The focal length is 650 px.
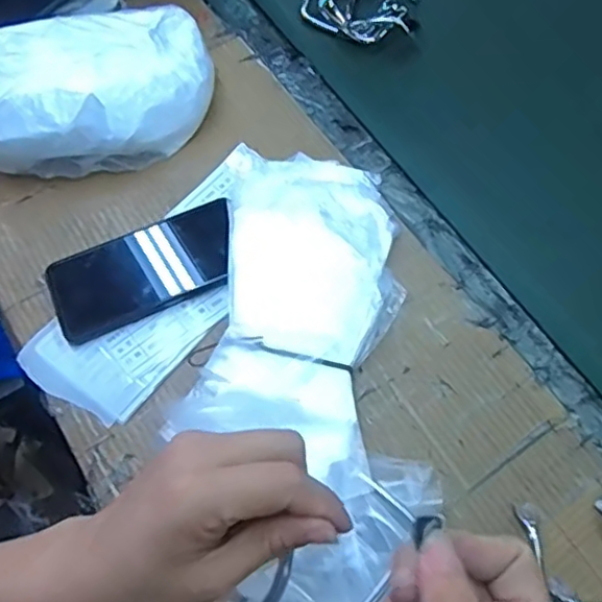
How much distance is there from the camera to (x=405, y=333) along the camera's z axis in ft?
1.73

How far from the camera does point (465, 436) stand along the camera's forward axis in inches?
19.25

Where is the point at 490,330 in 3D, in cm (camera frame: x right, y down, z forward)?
(15.7, 2.4, 52.2)

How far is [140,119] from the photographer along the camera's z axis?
58.0cm

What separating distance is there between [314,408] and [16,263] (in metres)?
0.29

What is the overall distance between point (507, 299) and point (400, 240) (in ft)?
0.35

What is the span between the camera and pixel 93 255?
1.853 ft

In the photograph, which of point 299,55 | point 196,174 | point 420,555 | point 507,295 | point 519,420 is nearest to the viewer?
point 420,555

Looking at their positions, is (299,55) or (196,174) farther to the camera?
(299,55)

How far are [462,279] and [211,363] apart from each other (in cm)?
22.2

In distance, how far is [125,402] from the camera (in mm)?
512

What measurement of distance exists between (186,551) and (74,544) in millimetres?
62

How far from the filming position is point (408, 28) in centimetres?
65.4

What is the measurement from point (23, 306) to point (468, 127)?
46.6cm

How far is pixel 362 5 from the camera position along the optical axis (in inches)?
26.54

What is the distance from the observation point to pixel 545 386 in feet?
1.63

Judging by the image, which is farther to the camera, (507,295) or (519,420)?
(507,295)

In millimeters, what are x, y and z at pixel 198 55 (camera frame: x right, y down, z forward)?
(-95, -229, 604)

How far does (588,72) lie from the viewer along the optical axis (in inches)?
25.49

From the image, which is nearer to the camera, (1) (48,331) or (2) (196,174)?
(1) (48,331)

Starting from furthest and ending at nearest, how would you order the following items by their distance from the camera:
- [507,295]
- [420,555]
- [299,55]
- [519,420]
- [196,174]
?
[299,55], [196,174], [507,295], [519,420], [420,555]

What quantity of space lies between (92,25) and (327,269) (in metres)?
0.32

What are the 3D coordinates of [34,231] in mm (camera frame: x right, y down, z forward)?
(-231, -62, 588)
